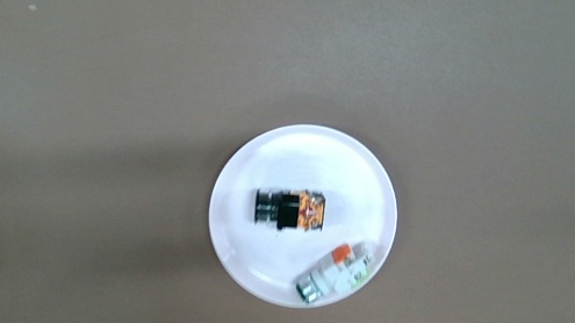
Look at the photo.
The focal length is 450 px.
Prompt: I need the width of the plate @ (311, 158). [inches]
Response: 7

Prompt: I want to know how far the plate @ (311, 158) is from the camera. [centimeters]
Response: 44

